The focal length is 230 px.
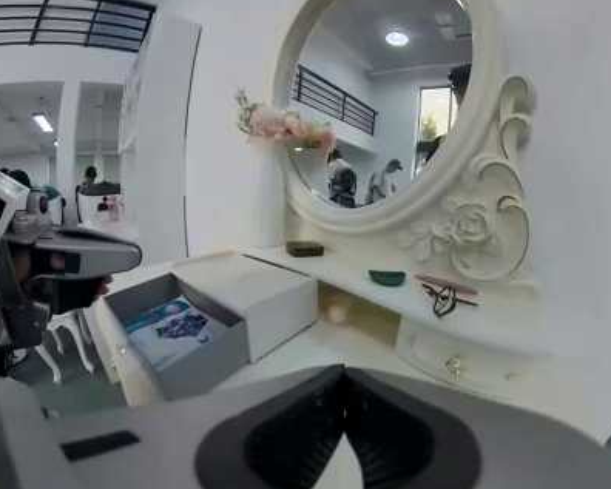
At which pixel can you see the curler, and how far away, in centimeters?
[442, 296], 23.8 centimeters

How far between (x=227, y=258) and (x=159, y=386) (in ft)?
0.99

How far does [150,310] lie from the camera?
1.225ft

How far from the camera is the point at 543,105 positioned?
199mm

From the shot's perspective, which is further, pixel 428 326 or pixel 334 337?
pixel 334 337

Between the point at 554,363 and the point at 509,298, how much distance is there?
0.472 ft

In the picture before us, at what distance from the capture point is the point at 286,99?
21.95 inches

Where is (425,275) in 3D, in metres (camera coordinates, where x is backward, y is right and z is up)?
(-0.334, 0.188, -0.049)

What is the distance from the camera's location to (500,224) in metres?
0.25

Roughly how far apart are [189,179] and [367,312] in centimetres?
108.7

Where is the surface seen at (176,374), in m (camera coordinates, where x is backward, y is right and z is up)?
(-0.200, -0.129, -0.122)

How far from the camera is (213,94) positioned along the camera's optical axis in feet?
2.76

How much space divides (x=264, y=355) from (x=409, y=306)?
0.663ft

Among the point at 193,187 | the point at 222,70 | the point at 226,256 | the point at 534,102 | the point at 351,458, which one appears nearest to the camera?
the point at 351,458

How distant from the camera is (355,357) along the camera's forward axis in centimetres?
29.6

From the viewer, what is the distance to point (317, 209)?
49.2 cm

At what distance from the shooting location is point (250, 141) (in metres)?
0.49

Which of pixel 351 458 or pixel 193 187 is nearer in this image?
pixel 351 458

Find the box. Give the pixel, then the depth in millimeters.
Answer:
[176, 326], 320 millimeters
